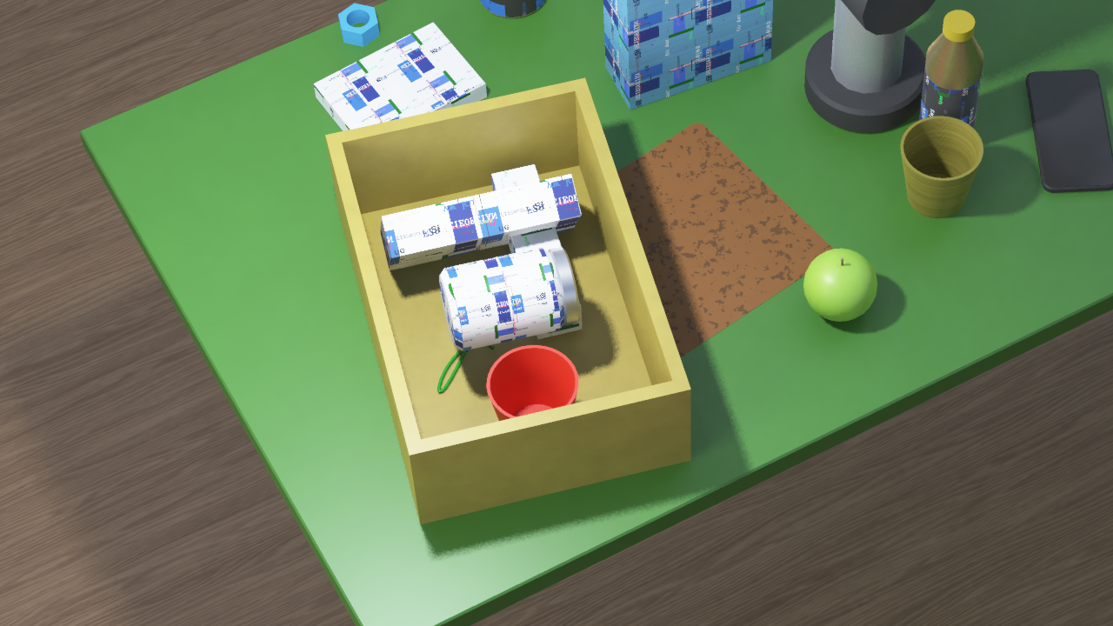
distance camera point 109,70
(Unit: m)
Maybe 3.94 meters.

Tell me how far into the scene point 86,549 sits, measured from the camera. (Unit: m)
Somewhere near 3.48 meters.

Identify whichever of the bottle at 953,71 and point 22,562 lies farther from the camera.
It's point 22,562.

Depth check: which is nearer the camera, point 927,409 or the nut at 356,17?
Closer: the nut at 356,17

